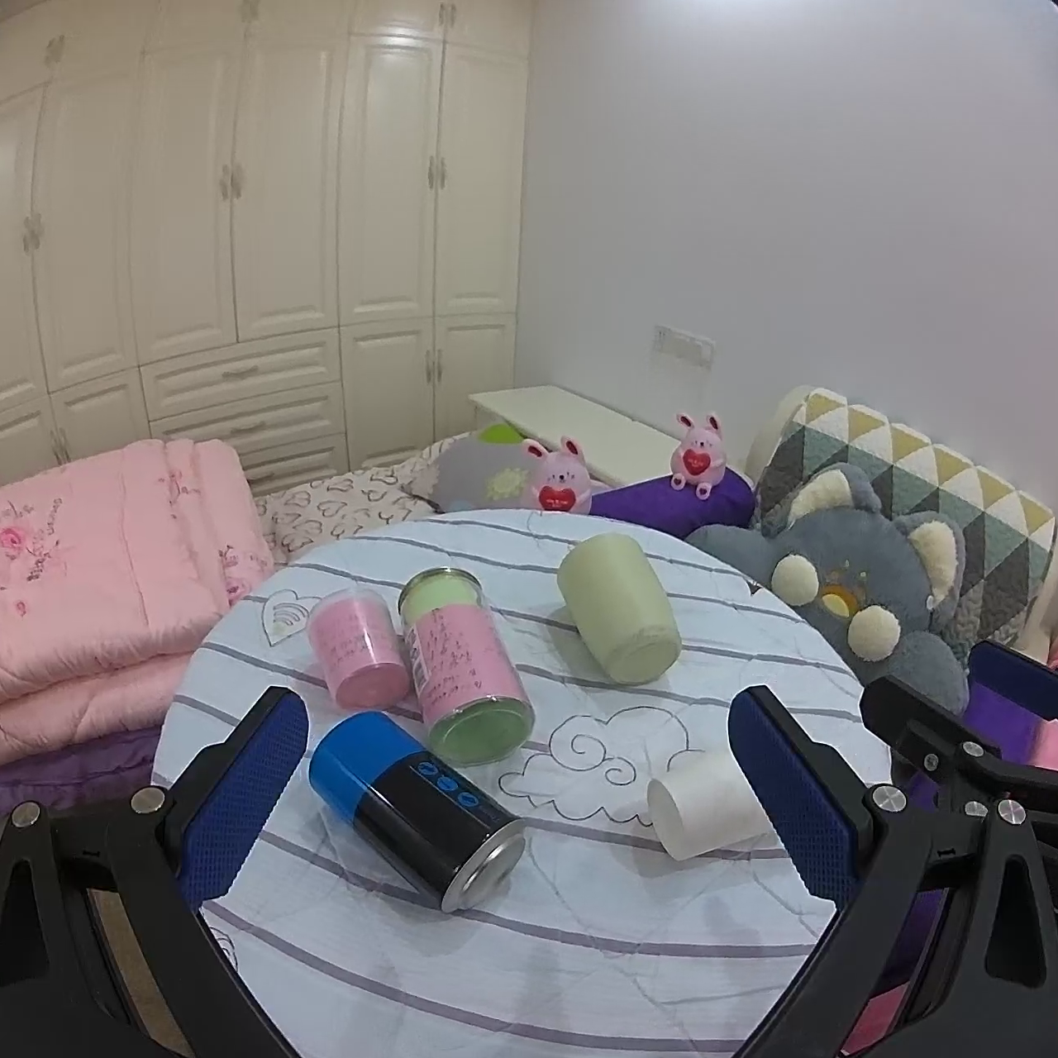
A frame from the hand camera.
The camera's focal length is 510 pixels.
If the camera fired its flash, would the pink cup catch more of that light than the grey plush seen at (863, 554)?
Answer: Yes.
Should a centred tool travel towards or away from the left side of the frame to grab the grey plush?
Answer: Away from.
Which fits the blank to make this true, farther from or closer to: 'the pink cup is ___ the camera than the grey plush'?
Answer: Closer to.
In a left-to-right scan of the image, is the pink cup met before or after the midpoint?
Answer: Before.
